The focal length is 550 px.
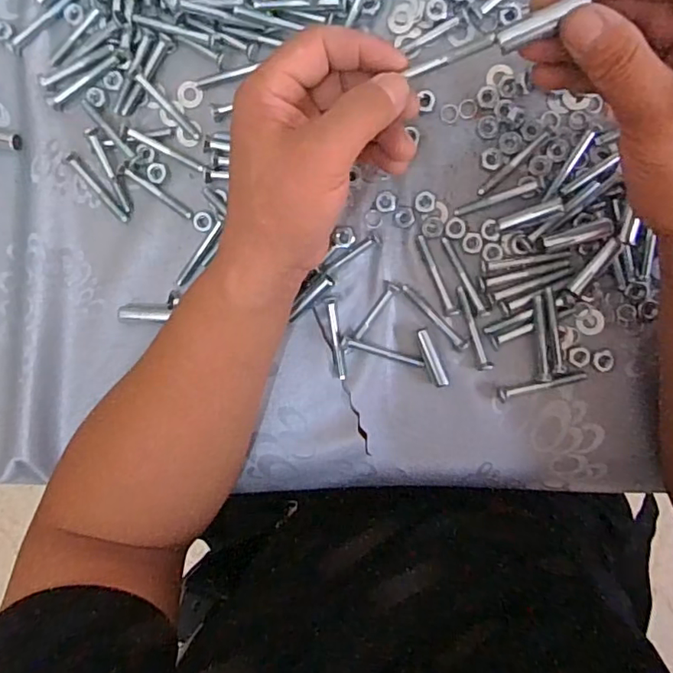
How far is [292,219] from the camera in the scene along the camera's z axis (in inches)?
10.33

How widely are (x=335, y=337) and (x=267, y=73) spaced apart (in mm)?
165

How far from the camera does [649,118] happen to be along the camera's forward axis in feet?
0.756

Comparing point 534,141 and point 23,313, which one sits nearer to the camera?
point 534,141

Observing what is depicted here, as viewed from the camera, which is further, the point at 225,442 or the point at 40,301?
the point at 40,301

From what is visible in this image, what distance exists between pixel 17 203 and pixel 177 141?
4.67 inches

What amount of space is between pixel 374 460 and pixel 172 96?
0.905 ft

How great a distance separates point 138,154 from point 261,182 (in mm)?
146

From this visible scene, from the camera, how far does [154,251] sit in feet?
1.227

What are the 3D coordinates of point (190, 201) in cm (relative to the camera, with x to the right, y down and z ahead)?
(-9.7, -8.9, 36.6)

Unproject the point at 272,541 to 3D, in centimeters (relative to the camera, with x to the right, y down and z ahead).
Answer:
(-5.5, 17.6, 47.4)

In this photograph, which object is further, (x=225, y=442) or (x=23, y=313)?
(x=23, y=313)

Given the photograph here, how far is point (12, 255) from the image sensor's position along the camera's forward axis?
38.3 centimetres

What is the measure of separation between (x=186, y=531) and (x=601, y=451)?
272mm

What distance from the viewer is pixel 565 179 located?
1.115ft

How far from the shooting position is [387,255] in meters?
0.358

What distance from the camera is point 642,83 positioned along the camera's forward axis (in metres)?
0.229

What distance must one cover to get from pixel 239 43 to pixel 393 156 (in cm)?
13.8

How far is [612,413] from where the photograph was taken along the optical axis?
1.178 feet

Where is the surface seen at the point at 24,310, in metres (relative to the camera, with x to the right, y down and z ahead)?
(-0.216, -0.018, 0.383)

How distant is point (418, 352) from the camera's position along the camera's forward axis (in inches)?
14.31
